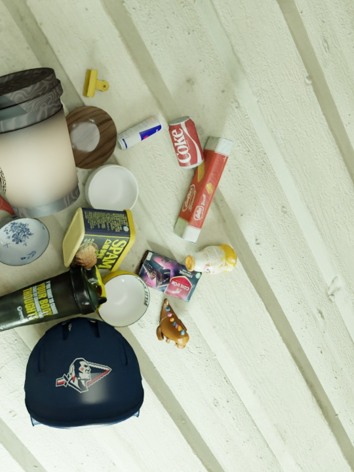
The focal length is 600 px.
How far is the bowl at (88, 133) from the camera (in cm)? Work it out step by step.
Endpoints: (91, 105), (91, 169)
Physical size ≈ 12.2 cm
Size in the image = 169 - 105 = 64 px
Distance = focal length * physical size / size in the image = 600 * 12.2 / 64 = 114.4 cm
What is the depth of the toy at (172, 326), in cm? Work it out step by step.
Endpoints: (160, 309), (185, 347)
Physical size ≈ 9.7 cm
Size in the image = sqrt((185 - 160)^2 + (347 - 309)^2) = 45 px
Distance = focal length * physical size / size in the image = 600 * 9.7 / 45 = 129.3 cm
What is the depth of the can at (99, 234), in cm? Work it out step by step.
Endpoints: (63, 239), (134, 239)
Physical size ≈ 14.0 cm
Size in the image = 134 - 63 = 71 px
Distance = focal length * physical size / size in the image = 600 * 14.0 / 71 = 118.3 cm
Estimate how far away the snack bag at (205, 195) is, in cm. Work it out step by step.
Endpoints: (221, 137), (183, 238)
Physical size ≈ 22.4 cm
Size in the image = sqrt((221 - 183)^2 + (238 - 137)^2) = 108 px
Distance = focal length * physical size / size in the image = 600 * 22.4 / 108 = 124.4 cm
